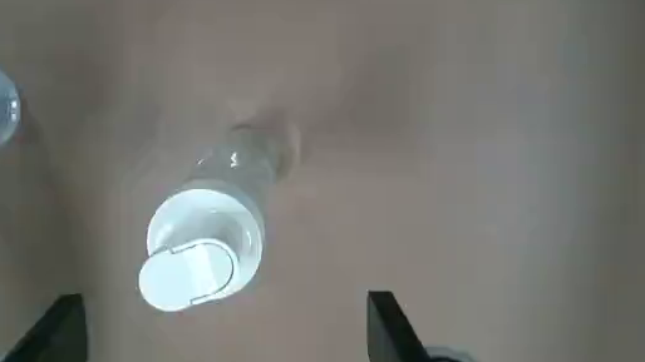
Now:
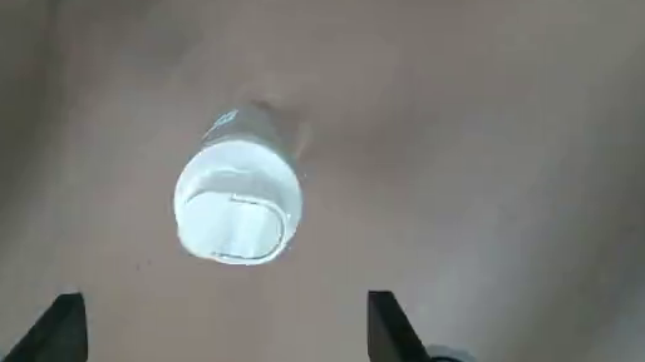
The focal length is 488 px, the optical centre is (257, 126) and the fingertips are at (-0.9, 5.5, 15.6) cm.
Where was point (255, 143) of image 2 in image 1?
[193, 189]
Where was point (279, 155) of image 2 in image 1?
[219, 189]
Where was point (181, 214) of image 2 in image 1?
[141, 282]
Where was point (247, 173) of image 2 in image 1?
[194, 218]
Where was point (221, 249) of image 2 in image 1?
[189, 296]
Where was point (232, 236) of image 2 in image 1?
[192, 280]
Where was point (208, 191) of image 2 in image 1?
[154, 254]
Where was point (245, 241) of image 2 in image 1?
[204, 280]
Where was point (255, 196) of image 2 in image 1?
[194, 239]
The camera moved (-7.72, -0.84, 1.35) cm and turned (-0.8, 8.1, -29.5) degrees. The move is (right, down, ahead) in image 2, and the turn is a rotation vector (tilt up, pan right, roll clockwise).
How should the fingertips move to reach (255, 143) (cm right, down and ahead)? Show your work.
Match in image 1: (193, 189)
Lens distortion: small
With the camera's turn undone = (193, 189) rotated by (0.8, -8.1, 29.5) degrees = (102, 126)
Disparity in x = 102 - 255 = -153 px
Pixels from centre = 102 - 257 = -155 px
Depth = (focal length × move right - pixels from centre × move ahead) / disparity = (488 × (-7.72) - (-155) × 1.35) / (-153) = (-3767.36 - (-209.25)) / (-153) = -3558.11 / (-153) = 23.3 cm
Right of the camera = (x - centre x) × depth / focal length = (255 - 257) × 23.3 / 488 = -0.1 cm
Down from the camera = (y - centre y) × depth / focal length = (143 - 126) × 23.3 / 488 = 0.8 cm
From the fingertips = (right, down, depth) - fingertips = (-0.1, 0.8, 23.3) - (-0.9, 5.5, 15.6) = (0.8, -4.7, 7.7) cm
Between the fingers? no
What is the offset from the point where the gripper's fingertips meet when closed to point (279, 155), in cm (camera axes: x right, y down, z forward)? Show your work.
Match in image 1: (219, 189)
Lens distortion: small
With the camera's turn undone = (219, 189) rotated by (0.8, -8.1, 29.5) degrees = (126, 139)
Disparity in x = 126 - 279 = -153 px
Pixels from centre = 126 - 257 = -131 px
Depth = (focal length × move right - pixels from centre × move ahead) / disparity = (488 × (-7.72) - (-131) × 1.35) / (-153) = (-3767.36 - (-176.85)) / (-153) = -3590.51 / (-153) = 23.5 cm
Right of the camera = (x - centre x) × depth / focal length = (279 - 257) × 23.5 / 488 = 1.1 cm
Down from the camera = (y - centre y) × depth / focal length = (155 - 126) × 23.5 / 488 = 1.4 cm
From the fingertips = (right, down, depth) - fingertips = (1.1, 1.4, 23.5) - (-0.9, 5.5, 15.6) = (2.0, -4.1, 7.9) cm
Between the fingers? no
